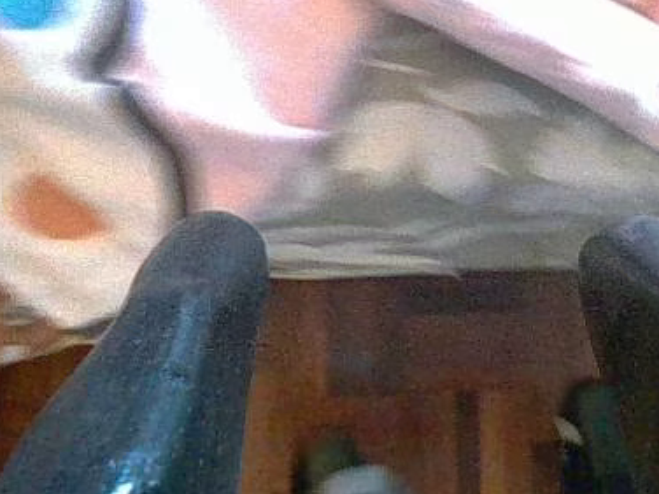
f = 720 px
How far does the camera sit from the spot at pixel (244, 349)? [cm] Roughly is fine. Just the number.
9
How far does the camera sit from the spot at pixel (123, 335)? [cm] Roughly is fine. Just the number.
7
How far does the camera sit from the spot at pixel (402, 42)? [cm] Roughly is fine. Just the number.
23
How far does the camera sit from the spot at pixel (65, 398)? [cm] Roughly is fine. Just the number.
6
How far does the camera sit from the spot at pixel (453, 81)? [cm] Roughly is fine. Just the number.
24
